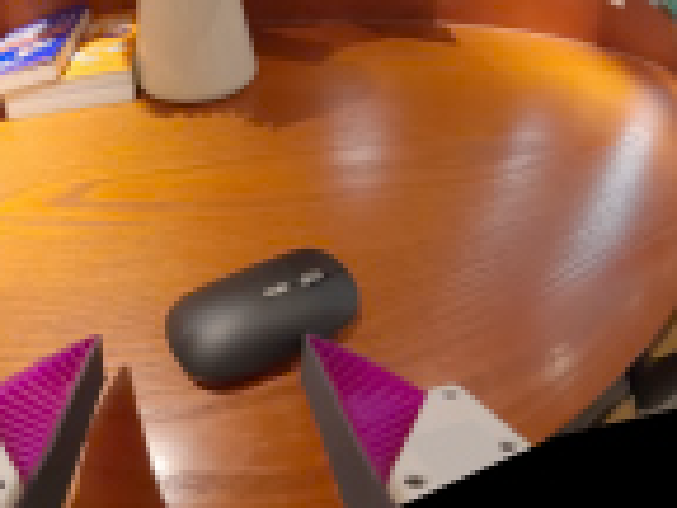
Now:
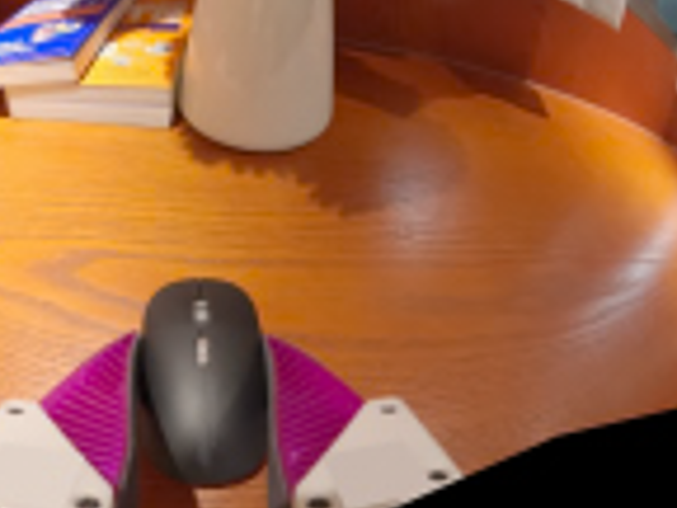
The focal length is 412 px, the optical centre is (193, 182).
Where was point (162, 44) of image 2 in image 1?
[117, 44]
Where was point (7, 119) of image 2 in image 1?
[5, 121]
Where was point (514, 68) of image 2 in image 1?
[422, 13]
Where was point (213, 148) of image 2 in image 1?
[170, 106]
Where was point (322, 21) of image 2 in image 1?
out of view
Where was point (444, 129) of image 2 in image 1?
[354, 65]
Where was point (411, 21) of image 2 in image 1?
out of view
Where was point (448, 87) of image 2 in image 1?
[358, 37]
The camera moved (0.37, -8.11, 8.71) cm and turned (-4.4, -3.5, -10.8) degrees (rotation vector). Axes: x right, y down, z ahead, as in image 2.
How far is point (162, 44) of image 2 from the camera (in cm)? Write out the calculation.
In image 1: (117, 44)
Lens distortion: too large to triangulate
Depth by eye ≈ 36.2 cm
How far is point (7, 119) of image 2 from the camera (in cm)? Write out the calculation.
In image 1: (5, 121)
Lens distortion: too large to triangulate
Depth by eye ≈ 35.0 cm
